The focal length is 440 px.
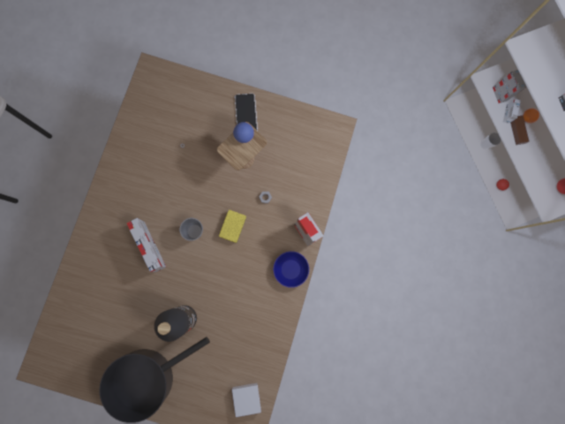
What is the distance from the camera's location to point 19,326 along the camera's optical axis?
220.0 cm

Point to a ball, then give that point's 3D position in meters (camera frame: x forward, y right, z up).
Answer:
[243, 132], at (1.356, -0.121, 0.243)

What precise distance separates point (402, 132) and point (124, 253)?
163.2 cm

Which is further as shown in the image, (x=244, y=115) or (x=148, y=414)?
(x=244, y=115)

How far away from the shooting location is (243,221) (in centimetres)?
150.4

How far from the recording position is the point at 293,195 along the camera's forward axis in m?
1.559

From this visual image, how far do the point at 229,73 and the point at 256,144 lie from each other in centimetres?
119.0

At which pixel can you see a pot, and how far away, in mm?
(139, 382), 1438 mm

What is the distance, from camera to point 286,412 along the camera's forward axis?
7.211 feet

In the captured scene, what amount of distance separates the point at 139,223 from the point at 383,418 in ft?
5.253

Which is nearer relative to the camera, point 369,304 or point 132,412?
point 132,412

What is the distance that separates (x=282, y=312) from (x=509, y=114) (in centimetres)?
146.7

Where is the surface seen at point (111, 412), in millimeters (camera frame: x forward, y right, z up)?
(1328, -514, -605)

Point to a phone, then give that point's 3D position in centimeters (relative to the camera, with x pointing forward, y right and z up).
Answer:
[245, 109], at (159.0, -13.2, 37.1)

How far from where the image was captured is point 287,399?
86.89 inches

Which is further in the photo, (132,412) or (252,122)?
(252,122)

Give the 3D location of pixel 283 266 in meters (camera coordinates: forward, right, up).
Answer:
(1.517, 0.005, -0.187)

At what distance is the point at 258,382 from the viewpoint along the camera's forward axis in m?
1.459

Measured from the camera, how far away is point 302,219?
4.494 feet

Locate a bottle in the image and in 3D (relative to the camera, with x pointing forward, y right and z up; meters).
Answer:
[175,322], at (1.217, -0.296, -0.306)

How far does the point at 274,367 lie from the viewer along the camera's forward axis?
1.469 meters
